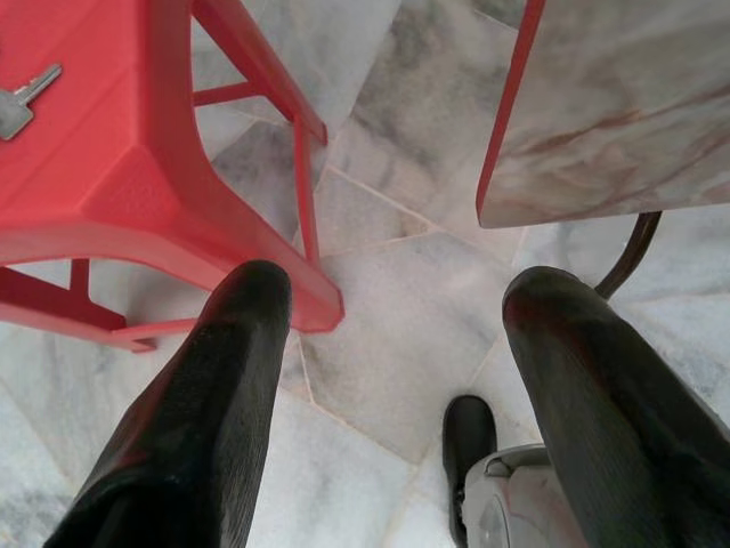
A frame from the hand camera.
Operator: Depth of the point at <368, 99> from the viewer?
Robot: roughly 728mm
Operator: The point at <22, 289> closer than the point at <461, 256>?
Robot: yep
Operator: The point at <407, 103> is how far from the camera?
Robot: roughly 718mm
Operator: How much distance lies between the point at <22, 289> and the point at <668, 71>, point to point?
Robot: roughly 580mm
